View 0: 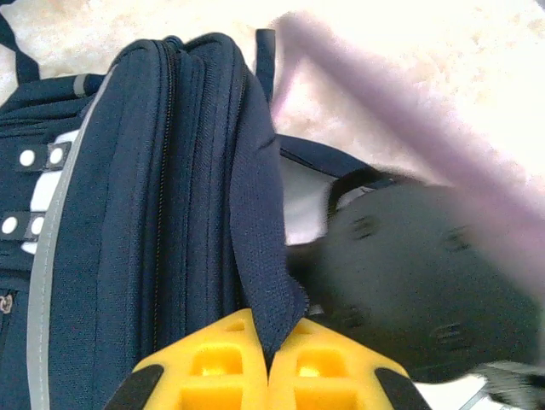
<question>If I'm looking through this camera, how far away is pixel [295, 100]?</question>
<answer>Roughly 42.3 cm from the viewpoint.</answer>
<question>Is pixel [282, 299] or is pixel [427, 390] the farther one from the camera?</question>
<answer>Pixel [427, 390], it's more distant.</answer>
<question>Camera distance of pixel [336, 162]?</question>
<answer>Maybe 37.8 cm.</answer>
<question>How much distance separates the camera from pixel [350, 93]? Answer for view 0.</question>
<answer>It's roughly 43.0 cm from the lens.</answer>
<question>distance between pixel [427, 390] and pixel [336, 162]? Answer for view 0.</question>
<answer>Just about 27.7 cm.</answer>
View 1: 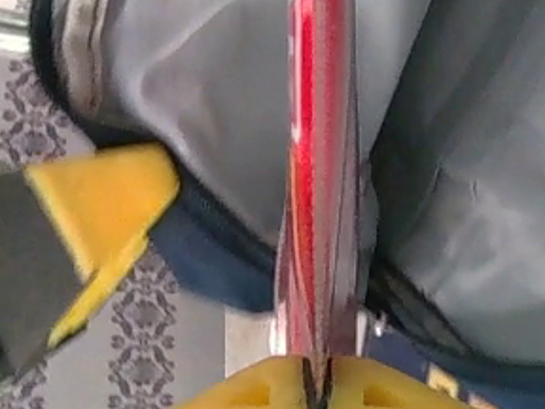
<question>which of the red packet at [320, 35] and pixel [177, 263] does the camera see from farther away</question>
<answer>My answer is pixel [177, 263].</answer>
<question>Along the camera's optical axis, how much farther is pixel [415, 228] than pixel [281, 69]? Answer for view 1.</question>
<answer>I'd say 11.8 cm.</answer>
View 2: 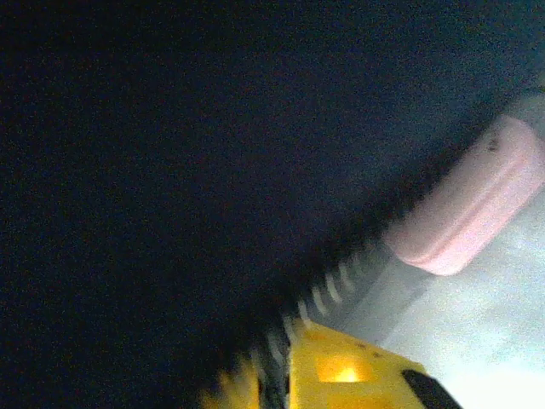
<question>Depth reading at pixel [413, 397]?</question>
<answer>Approximately 5.6 cm.</answer>
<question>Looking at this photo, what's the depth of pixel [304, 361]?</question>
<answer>Around 6.9 cm.</answer>
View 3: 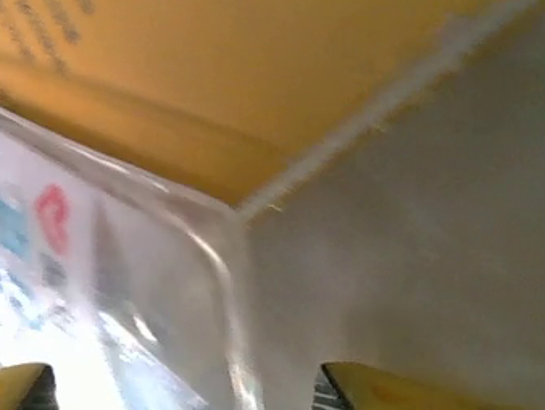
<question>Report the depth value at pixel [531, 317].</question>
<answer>7.6 cm.</answer>
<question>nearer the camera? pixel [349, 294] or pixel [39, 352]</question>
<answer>Pixel [349, 294] is closer to the camera.</answer>
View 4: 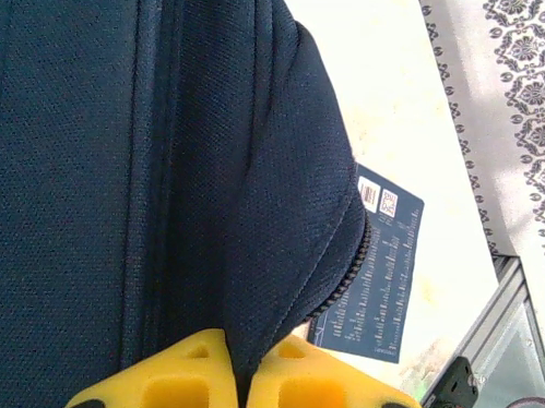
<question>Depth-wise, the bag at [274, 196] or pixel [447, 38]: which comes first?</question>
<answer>That would be the bag at [274, 196].</answer>
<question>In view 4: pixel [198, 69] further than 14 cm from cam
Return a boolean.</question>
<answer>false</answer>
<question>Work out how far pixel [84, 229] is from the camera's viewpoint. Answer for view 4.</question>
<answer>9.6 cm from the camera.</answer>
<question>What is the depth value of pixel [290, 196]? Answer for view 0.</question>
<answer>Pixel [290, 196] sits about 39.6 cm away.</answer>
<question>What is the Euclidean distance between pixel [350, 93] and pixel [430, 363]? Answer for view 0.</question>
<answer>Roughly 39.1 cm.</answer>
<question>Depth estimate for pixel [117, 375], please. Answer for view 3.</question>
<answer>Looks like 16.3 cm.</answer>
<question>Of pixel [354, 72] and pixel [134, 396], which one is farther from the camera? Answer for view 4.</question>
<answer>Pixel [354, 72], by depth.</answer>
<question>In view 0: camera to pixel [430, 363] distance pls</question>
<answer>The depth is 9.4 cm.</answer>
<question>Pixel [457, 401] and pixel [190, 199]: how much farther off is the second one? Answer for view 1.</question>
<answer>Just about 14.5 cm.</answer>
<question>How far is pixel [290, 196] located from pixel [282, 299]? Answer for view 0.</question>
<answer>Just about 31.9 cm.</answer>
